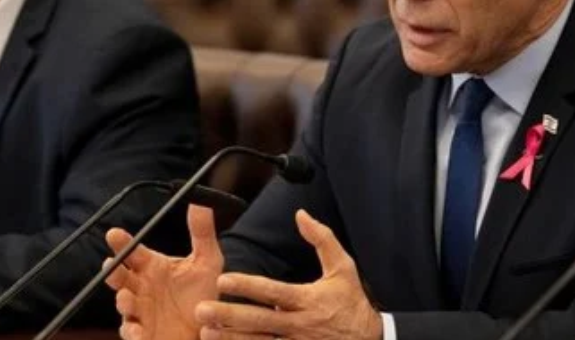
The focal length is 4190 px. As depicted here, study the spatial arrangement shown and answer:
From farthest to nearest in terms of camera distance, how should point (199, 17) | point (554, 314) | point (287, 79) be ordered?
1. point (199, 17)
2. point (287, 79)
3. point (554, 314)

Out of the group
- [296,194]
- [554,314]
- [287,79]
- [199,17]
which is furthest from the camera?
[199,17]

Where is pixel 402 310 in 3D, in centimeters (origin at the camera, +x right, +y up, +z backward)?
(16, -20, -599)

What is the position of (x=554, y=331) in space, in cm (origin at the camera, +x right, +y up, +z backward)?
(33, -20, -521)

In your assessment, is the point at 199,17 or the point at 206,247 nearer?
the point at 206,247

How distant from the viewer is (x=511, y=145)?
5.72 m

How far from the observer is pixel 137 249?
17.8 feet

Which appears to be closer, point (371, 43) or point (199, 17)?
point (371, 43)

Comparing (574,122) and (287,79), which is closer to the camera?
(574,122)

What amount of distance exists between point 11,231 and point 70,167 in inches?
8.1

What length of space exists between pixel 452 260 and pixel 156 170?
112 cm

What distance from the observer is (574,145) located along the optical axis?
221 inches

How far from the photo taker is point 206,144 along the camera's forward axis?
7550 millimetres

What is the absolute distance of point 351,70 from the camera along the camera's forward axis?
6307 millimetres

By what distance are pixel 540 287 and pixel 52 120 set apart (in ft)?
5.43

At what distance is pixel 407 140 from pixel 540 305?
7.08 ft

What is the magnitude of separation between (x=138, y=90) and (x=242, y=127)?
0.48 m

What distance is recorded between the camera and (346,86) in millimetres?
6277

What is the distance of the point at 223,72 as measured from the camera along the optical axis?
24.8 ft

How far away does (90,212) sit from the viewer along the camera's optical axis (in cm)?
674

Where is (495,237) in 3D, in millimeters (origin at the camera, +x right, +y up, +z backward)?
(279, -90, -5630)

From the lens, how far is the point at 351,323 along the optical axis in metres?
5.01

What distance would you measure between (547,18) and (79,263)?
109 centimetres
